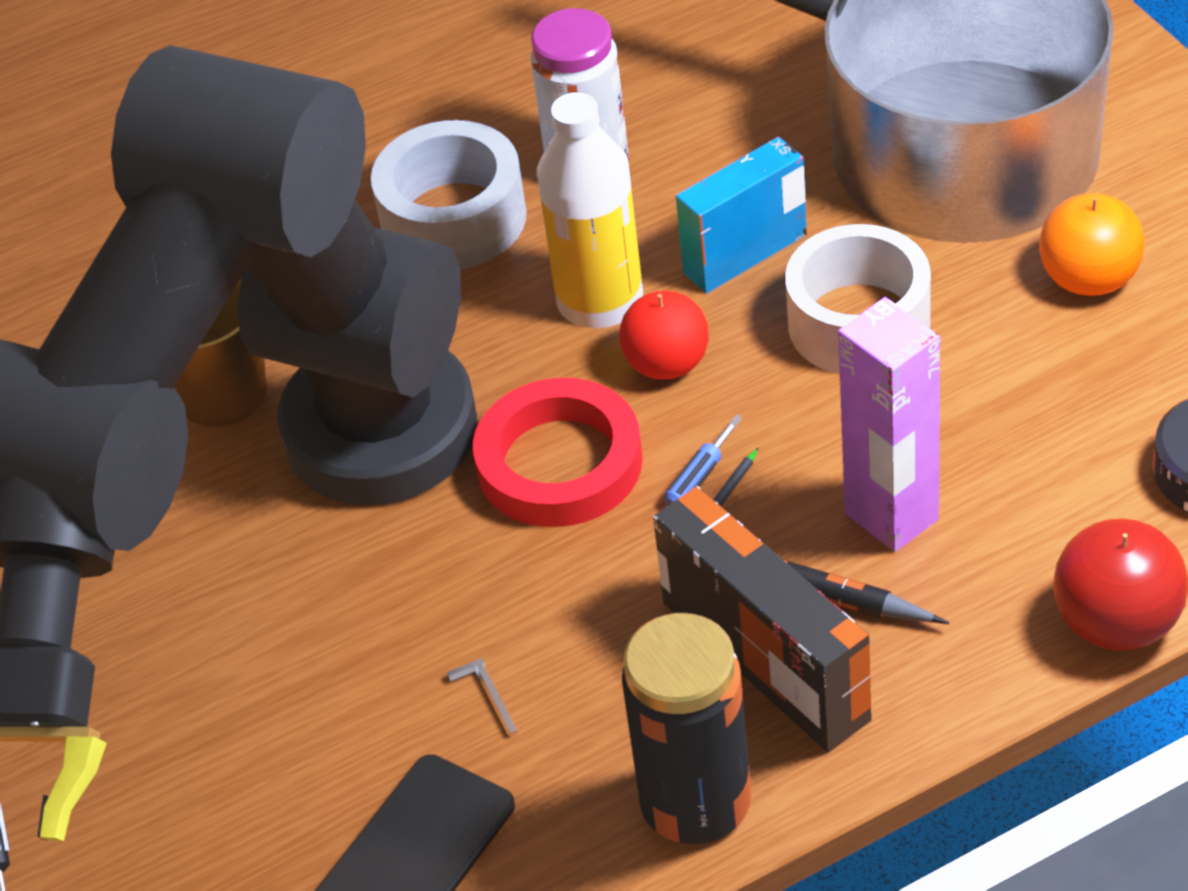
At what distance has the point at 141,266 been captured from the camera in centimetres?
147.6

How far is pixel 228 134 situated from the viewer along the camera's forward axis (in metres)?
1.456

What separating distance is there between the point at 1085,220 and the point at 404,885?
0.647 metres

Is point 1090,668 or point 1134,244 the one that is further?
point 1134,244

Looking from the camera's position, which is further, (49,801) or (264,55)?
(264,55)

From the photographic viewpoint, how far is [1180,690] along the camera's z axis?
268.1cm

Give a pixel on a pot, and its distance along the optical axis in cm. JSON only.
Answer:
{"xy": [965, 84], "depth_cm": 196.3}

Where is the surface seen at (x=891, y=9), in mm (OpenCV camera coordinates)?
(219, -321, 1930)

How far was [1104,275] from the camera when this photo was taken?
1.775 metres

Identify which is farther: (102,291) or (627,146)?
(627,146)

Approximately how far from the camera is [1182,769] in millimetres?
1224

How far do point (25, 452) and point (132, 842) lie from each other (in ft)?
0.883

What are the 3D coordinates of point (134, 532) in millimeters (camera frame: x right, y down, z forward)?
(-265, 50, 1512)

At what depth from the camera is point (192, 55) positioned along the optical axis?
1500 millimetres

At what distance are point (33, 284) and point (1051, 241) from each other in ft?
2.413

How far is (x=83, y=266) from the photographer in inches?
75.98

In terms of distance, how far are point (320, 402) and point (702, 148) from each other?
391 millimetres

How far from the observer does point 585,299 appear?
1.819 metres
